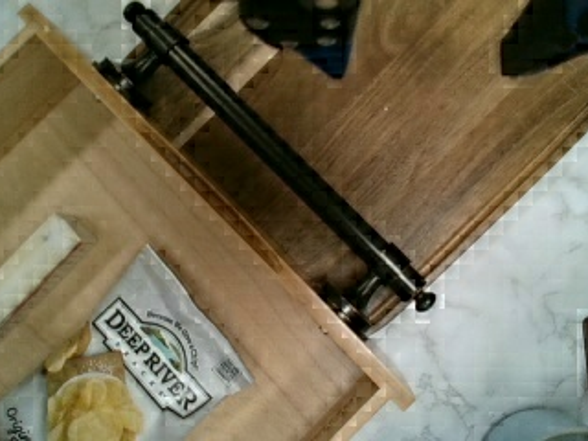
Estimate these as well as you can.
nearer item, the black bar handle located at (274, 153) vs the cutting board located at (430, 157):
The black bar handle
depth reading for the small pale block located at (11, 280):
42.6 centimeters
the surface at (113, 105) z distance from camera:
38.2 centimeters
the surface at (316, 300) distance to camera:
36.1 centimeters
